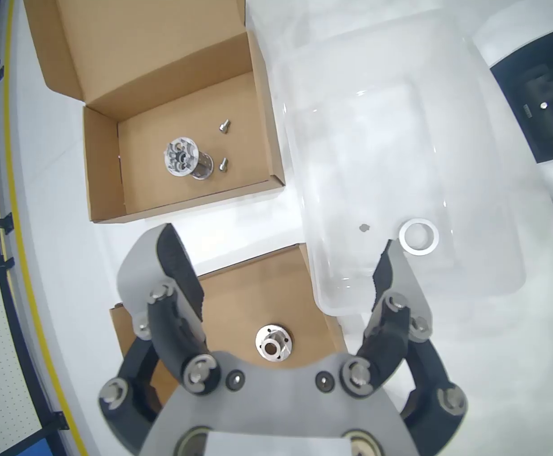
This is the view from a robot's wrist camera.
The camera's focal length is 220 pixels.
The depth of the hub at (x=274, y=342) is 30.9 cm.
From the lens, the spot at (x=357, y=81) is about 31.0 cm away.
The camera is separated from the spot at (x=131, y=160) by 38.2 cm.
